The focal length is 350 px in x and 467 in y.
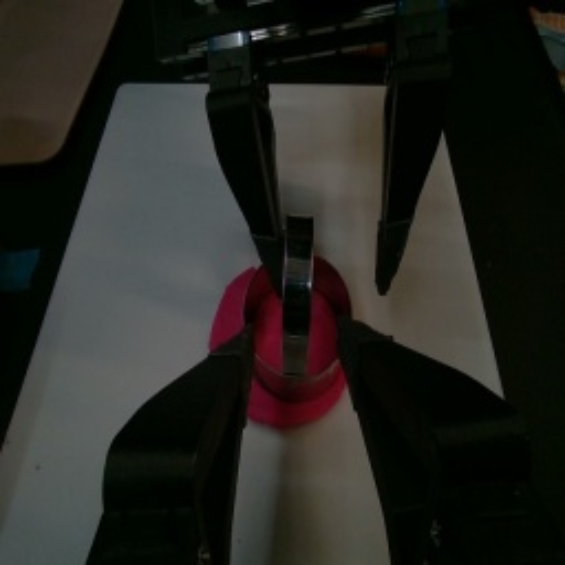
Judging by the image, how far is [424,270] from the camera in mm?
222

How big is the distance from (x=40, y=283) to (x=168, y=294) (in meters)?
0.085

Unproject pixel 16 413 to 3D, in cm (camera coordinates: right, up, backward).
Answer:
(-14.9, -5.2, -18.9)

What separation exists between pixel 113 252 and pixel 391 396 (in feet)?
0.658

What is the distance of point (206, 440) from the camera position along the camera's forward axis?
0.078m

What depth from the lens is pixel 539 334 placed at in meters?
0.206

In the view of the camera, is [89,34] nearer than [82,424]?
No

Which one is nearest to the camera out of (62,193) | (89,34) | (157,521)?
(157,521)

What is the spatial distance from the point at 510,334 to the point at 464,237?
5.5cm

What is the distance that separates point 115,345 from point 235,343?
11.5 centimetres

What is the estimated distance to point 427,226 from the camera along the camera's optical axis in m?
0.235

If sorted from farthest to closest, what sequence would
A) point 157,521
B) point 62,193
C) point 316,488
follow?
point 62,193 → point 316,488 → point 157,521

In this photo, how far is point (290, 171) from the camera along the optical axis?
0.254 meters

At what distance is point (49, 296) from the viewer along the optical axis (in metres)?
0.217

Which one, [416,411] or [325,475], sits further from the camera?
[325,475]

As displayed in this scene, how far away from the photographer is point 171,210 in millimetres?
241

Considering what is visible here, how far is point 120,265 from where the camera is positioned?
22.4 cm

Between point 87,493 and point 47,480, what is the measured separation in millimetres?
23

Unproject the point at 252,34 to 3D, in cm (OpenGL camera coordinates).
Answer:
(-1.3, 7.6, -13.7)

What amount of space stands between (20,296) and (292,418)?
7.17 inches

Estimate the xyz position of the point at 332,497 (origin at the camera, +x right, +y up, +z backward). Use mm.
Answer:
(24, -79, -172)

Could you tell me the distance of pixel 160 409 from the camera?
3.33 inches

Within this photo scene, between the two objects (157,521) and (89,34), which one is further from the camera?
(89,34)
